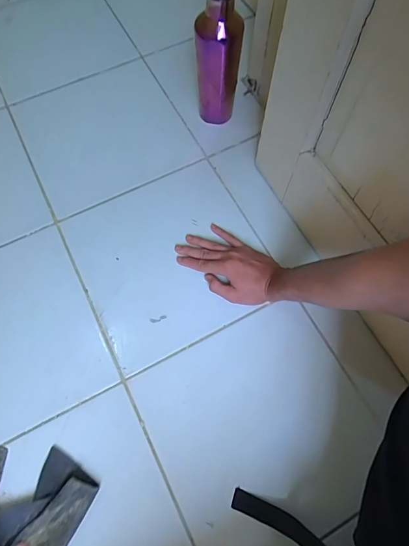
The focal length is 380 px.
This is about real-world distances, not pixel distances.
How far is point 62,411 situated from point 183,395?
176 mm

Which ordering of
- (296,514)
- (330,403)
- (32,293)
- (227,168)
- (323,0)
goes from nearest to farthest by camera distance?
1. (323,0)
2. (296,514)
3. (330,403)
4. (32,293)
5. (227,168)

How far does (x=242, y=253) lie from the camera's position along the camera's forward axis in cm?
60.7

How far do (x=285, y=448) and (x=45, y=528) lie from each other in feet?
1.077

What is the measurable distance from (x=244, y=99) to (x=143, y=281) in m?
0.443

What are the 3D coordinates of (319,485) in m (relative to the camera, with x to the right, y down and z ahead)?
(0.156, 0.287, 0.530)

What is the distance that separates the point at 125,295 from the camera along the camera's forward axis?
622mm

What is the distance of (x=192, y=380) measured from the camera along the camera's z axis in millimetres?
578

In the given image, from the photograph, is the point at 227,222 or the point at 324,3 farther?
the point at 227,222

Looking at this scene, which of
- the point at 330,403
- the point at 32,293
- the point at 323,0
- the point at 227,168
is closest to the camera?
the point at 323,0

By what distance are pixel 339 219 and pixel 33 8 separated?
907 millimetres

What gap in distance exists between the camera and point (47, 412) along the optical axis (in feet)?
1.844

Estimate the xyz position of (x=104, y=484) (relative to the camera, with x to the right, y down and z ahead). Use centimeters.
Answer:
(-13.6, 28.7, 53.1)

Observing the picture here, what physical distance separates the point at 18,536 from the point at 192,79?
80.9cm

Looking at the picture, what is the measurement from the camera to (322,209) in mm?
567

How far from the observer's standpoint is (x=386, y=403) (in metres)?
0.566

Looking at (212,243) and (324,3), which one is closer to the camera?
(324,3)

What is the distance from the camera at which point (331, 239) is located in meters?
0.582

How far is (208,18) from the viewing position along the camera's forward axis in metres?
0.567

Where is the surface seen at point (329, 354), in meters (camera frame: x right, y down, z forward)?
(0.190, 0.124, 0.586)

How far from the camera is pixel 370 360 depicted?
579 mm

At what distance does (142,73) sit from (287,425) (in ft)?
2.417
